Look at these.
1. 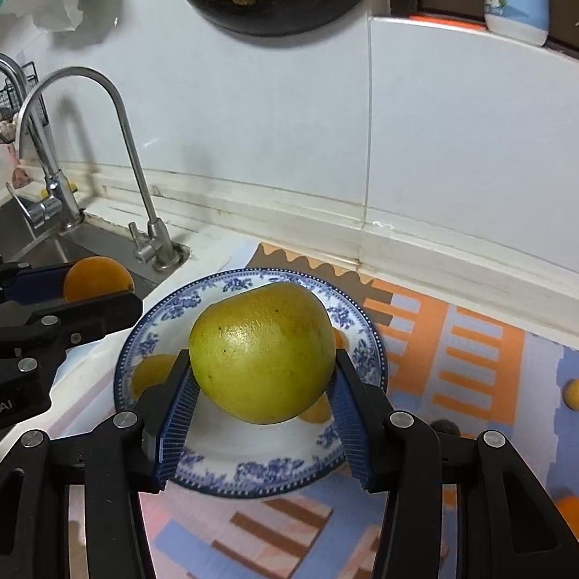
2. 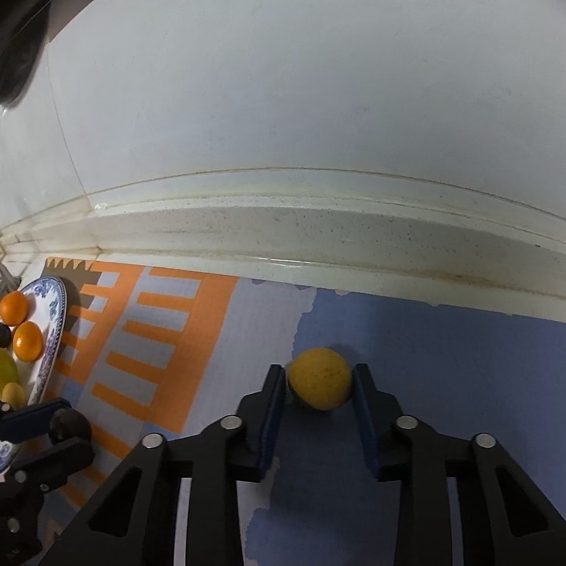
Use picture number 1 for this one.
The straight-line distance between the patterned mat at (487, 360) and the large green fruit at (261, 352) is 0.25 metres.
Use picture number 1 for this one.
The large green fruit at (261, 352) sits 0.09 metres from the camera.
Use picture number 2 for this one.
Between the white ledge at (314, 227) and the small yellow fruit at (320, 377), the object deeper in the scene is the white ledge.
